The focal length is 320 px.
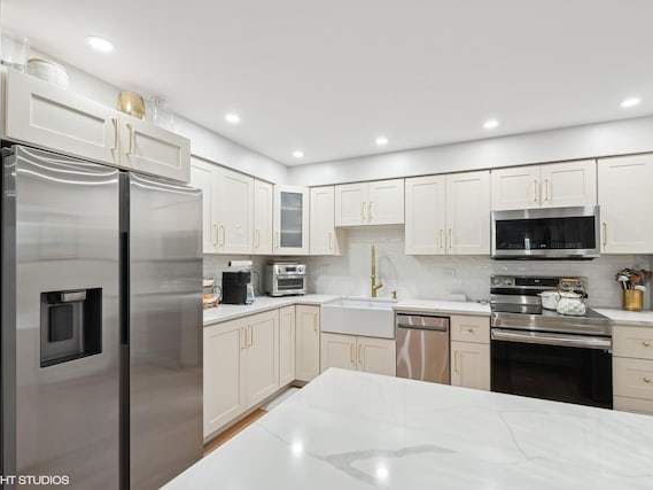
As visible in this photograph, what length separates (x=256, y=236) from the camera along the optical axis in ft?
11.0

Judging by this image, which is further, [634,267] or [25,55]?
[634,267]

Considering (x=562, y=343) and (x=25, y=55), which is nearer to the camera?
(x=25, y=55)

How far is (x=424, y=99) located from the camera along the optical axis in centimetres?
227

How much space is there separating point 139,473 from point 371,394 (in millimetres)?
1449

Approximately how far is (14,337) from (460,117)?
2.95m

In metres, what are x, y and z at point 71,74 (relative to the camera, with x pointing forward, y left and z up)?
(1.94, 1.46, 0.99)

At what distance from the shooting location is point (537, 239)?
8.92 feet

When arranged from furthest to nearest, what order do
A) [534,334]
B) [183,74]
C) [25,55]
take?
[534,334], [183,74], [25,55]

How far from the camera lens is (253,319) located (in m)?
2.79

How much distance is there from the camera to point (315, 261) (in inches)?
162

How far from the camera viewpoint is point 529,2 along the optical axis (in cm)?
139

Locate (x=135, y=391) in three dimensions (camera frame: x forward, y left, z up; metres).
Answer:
(1.70, 0.97, -0.75)

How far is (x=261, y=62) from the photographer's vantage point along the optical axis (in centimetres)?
188

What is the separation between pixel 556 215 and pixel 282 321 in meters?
2.65

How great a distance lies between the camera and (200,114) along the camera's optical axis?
2564 mm

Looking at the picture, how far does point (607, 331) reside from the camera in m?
2.26

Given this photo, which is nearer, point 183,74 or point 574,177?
point 183,74

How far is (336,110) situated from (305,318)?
2026 mm

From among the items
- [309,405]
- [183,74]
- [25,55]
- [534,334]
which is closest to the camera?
[309,405]

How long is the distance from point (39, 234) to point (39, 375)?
571 millimetres

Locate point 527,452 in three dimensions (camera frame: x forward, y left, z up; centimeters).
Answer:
(70, -45, -46)

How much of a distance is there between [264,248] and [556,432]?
300 cm
